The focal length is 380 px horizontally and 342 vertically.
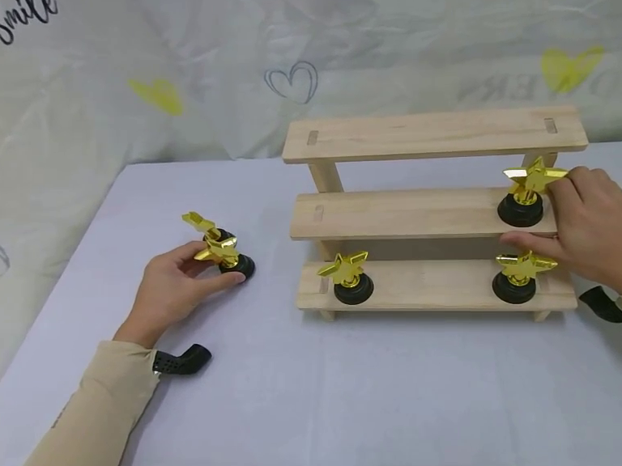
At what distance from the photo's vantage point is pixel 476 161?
1.991 ft

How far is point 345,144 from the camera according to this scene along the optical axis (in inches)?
15.53

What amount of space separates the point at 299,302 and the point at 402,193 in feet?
0.580

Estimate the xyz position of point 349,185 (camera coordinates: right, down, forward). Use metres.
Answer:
(0.066, -0.087, 0.641)

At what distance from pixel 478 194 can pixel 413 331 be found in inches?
7.38

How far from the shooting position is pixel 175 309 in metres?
0.455

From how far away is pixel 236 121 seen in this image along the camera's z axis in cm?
64.2

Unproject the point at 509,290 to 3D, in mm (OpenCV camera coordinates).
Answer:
(204, 66, 361)

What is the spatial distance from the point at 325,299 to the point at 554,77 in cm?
45.6

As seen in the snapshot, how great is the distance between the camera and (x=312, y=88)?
598 millimetres

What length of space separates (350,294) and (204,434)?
226 millimetres

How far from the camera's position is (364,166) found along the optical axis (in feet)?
2.199

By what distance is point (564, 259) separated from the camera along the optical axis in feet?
1.089

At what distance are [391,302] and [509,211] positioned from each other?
0.164 m

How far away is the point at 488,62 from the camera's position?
50.2 cm

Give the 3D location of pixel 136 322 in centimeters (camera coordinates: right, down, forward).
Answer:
(-18.5, 10.9, 45.1)

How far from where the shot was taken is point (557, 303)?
1.154 ft

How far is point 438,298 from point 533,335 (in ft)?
0.386

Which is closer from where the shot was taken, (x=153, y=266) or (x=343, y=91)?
(x=153, y=266)
